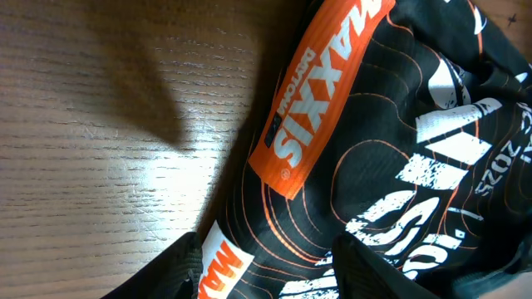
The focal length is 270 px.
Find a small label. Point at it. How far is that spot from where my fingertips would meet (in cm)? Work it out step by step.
Where the fingertips would meet: pixel (265, 245), depth ≈ 9.5 cm
Small label: pixel (309, 102), depth ≈ 8.4 cm
Forward = object depth - fingertip depth = 8.4 - 9.5 = -1.1 cm
Right of the fingertips ≈ 1.4 cm
Down from the fingertips ≈ -4.9 cm
Straight-line distance = √(forward² + right² + down²) = √((-1.1)² + 1.4² + (-4.9)²) = 5.2 cm
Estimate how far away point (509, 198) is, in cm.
14.7
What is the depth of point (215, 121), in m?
0.111
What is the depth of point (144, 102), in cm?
9.9
